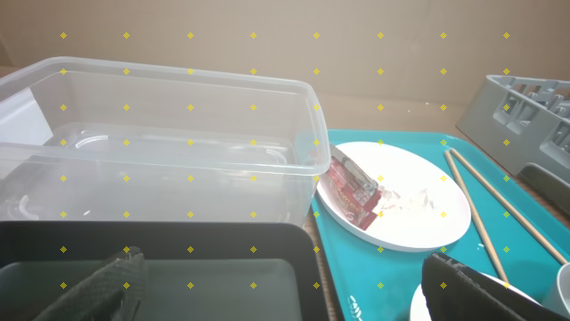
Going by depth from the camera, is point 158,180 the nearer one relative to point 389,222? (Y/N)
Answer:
Y
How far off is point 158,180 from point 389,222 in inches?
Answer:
9.6 inches
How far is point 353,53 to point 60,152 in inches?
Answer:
20.0 inches
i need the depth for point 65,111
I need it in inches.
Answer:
13.7 inches
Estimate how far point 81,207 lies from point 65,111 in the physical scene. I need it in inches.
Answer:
7.2 inches
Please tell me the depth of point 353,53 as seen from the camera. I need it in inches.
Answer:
22.2 inches
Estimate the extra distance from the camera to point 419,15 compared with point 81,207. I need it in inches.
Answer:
11.8 inches
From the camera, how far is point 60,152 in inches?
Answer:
8.0 inches
